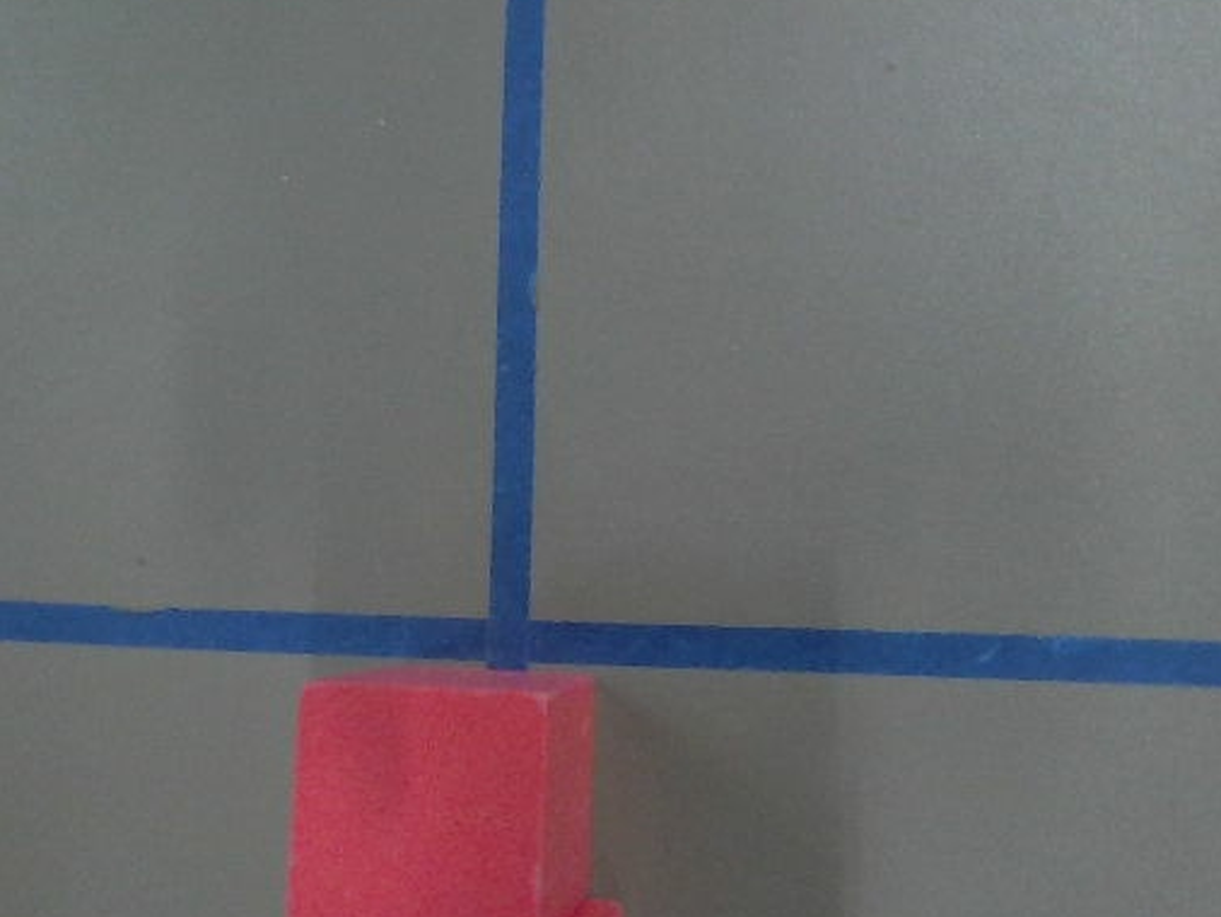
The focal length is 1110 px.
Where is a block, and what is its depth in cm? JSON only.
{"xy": [445, 778], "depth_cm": 21.4}
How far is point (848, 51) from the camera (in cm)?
26.9
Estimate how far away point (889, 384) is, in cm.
25.8
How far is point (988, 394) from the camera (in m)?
0.255
